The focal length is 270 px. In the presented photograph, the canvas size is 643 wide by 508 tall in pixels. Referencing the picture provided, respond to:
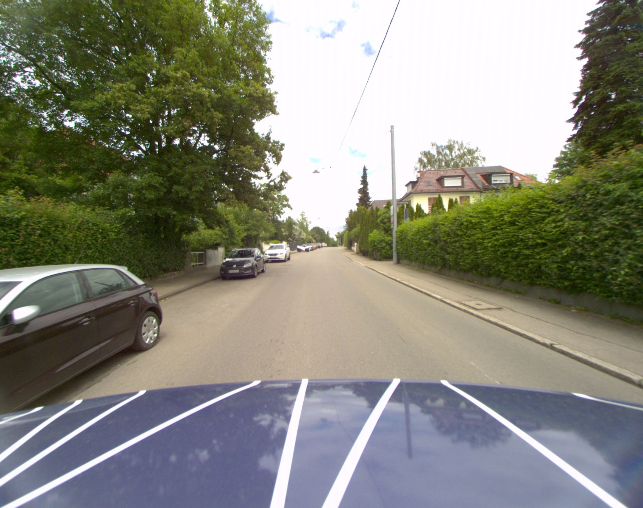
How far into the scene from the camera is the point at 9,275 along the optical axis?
16.9 ft

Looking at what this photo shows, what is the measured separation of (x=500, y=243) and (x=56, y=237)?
11194 millimetres

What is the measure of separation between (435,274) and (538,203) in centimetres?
626

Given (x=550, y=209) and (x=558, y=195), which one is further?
(x=558, y=195)

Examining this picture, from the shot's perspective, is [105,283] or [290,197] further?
[290,197]

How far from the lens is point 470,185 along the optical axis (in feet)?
118

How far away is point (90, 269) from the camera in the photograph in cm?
725

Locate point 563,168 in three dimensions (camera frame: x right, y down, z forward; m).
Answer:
(32.20, -11.56, 37.99)

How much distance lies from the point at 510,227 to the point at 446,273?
4.36m

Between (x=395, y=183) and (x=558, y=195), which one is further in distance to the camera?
(x=395, y=183)

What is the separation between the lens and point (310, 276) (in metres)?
13.7

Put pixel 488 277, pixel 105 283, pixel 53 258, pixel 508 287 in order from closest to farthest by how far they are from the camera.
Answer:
pixel 105 283 → pixel 53 258 → pixel 508 287 → pixel 488 277

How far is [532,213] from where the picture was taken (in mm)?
6687

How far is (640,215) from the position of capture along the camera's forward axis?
14.7 feet

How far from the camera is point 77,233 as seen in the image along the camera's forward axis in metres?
6.83

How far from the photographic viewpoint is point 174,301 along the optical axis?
843 centimetres

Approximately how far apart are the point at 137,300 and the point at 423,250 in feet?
39.3

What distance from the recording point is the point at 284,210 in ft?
153

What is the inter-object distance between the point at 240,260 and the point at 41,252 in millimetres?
7367

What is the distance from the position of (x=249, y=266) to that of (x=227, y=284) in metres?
1.32

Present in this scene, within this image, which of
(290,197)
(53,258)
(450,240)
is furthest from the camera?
(290,197)

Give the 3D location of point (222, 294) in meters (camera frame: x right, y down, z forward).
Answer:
(-3.49, 1.40, 9.33)

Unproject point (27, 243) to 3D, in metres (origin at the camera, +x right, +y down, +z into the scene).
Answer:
(-6.39, -0.23, 5.49)
